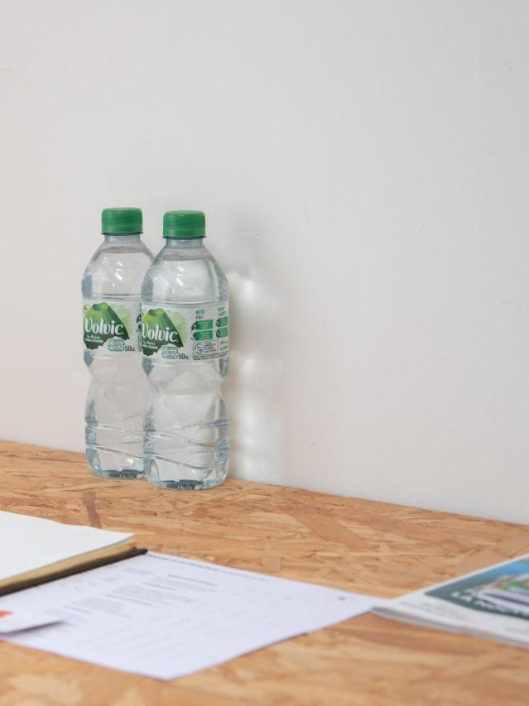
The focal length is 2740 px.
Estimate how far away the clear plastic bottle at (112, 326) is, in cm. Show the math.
Opposite edges: (118, 207), (108, 478)
Physical size ≈ 21.3 cm
Size in pixels = √((118 − 108)² + (478 − 207)²) = 271 px
Depth = focal length × physical size ÷ size in pixels = 2740 × 21.3 ÷ 271 = 215.4 cm
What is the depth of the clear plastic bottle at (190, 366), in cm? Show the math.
Opposite edges: (185, 210), (184, 489)
Physical size ≈ 21.4 cm
Size in pixels = √((185 − 184)² + (489 − 210)²) = 279 px
Depth = focal length × physical size ÷ size in pixels = 2740 × 21.4 ÷ 279 = 210.2 cm
